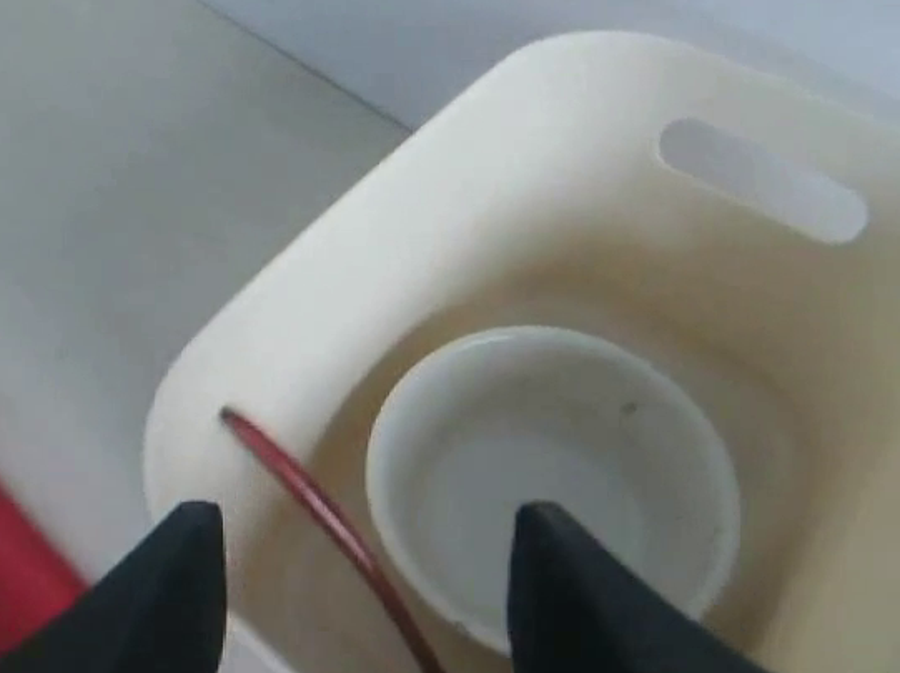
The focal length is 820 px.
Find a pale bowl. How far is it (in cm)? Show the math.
Position in the image: (549, 476)
Edge pixels: (371, 516), (725, 448)
Size in pixels = √((725 - 371)² + (516 - 448)²) = 360 px
Real size ≈ 13.5 cm
Distance = focal length × real size / size in pixels = 820 × 13.5 / 360 = 30.8 cm
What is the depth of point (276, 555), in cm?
31.2
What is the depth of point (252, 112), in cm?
47.9
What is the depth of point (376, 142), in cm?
46.3
